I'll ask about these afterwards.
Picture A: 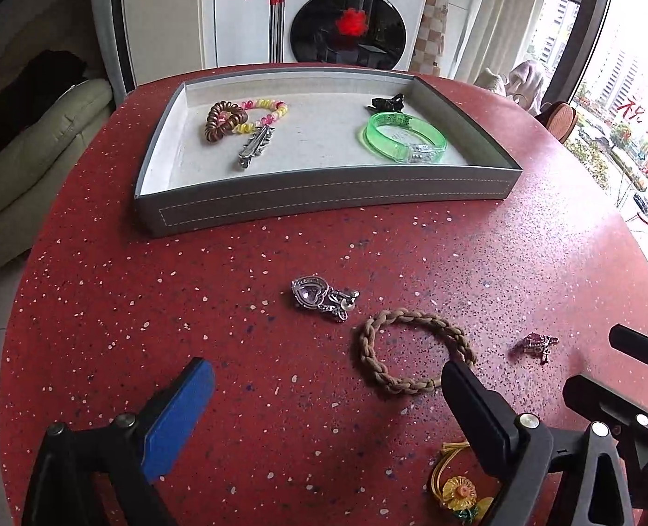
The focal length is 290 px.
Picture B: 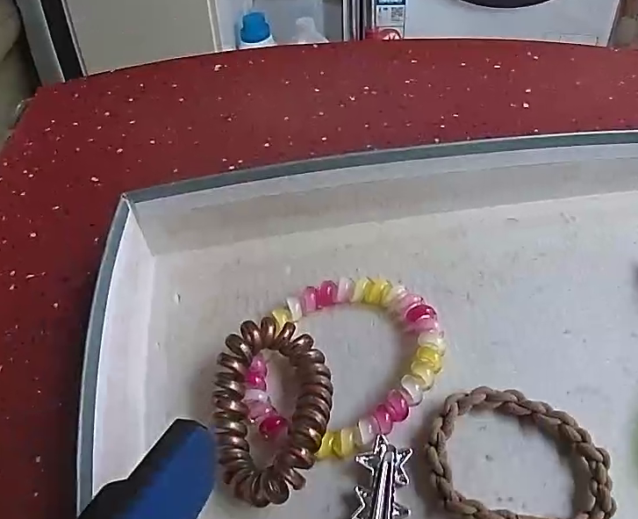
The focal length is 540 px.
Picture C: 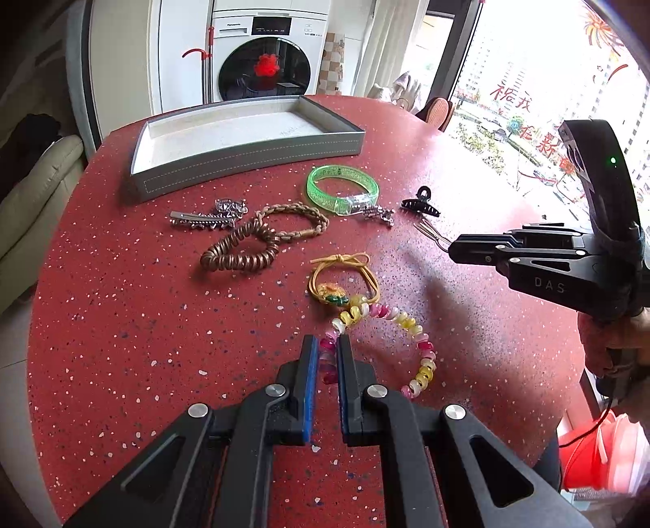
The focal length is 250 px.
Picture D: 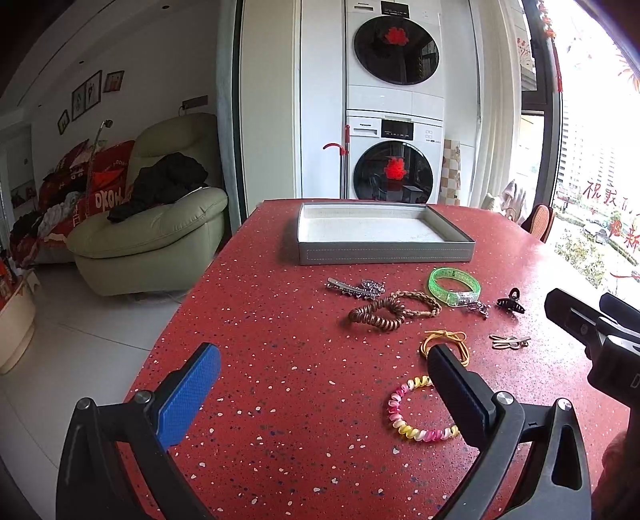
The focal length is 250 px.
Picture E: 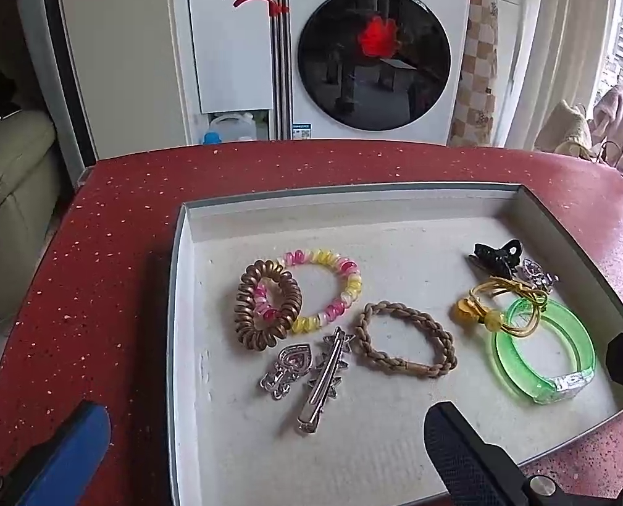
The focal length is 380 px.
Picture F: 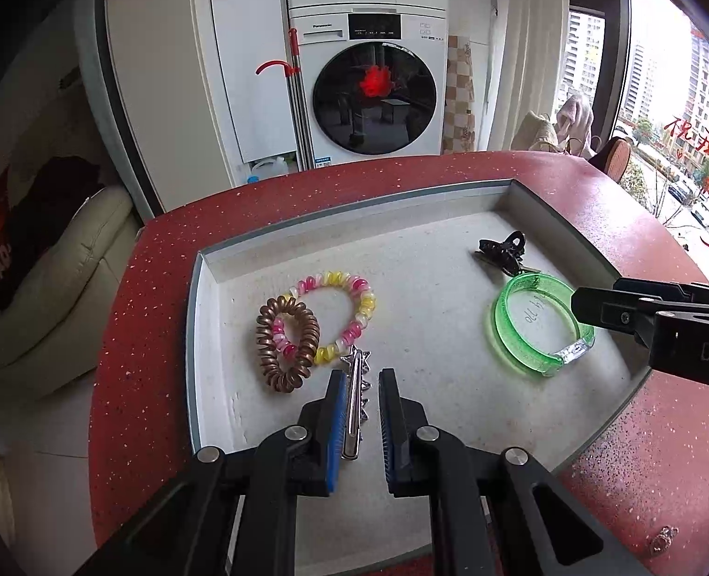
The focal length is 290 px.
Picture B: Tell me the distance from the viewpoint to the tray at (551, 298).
18.9 cm
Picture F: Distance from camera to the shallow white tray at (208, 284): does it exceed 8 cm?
yep
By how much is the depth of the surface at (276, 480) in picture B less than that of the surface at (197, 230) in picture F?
13.0 cm
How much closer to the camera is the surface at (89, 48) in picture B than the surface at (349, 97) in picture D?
27.2 cm
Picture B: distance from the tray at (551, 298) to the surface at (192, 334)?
13.5 cm
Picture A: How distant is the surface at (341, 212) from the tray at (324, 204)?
1.4 cm
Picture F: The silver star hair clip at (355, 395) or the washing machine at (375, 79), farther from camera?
the washing machine
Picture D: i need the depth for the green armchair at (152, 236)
86.9 cm
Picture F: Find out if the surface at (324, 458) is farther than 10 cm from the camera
nope
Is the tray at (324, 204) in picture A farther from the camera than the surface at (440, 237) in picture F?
nope
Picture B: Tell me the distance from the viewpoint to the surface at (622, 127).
26.0 cm
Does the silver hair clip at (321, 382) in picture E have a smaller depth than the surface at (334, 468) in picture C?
nope
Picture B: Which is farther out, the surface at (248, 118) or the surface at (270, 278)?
the surface at (248, 118)
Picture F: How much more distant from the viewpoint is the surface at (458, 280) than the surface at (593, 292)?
8.7 cm
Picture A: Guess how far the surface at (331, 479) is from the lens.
9.7 cm
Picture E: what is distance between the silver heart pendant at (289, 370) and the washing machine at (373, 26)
111.7 cm
